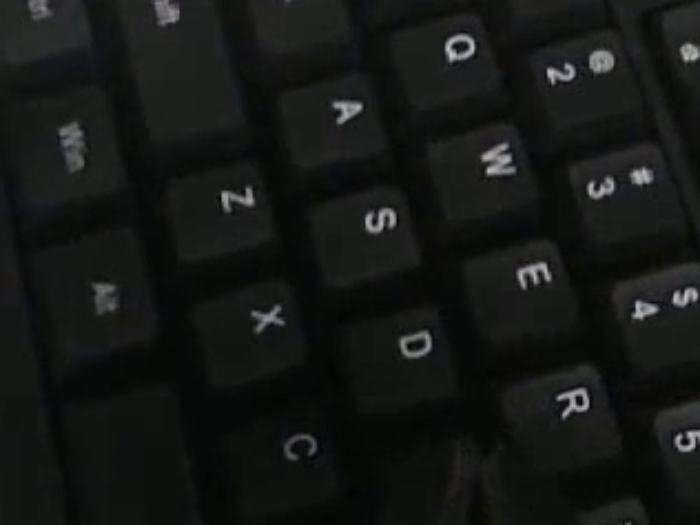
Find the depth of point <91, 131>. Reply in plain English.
Point <91, 131> sits 6.5 in from the camera.
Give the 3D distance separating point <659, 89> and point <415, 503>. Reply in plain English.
The segment joining point <659, 89> and point <415, 503> has a length of 3.4 in.
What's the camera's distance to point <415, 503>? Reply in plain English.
The camera depth at point <415, 503> is 3.9 in.
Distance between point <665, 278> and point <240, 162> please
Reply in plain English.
The direct distance between point <665, 278> and point <240, 162> works out to 2.5 in.
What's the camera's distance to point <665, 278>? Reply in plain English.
In this image, the depth of point <665, 278> is roughly 5.9 in.
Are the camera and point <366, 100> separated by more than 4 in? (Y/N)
Y
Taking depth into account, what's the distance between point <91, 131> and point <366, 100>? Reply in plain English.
The distance of point <91, 131> from point <366, 100> is about 1.6 in.
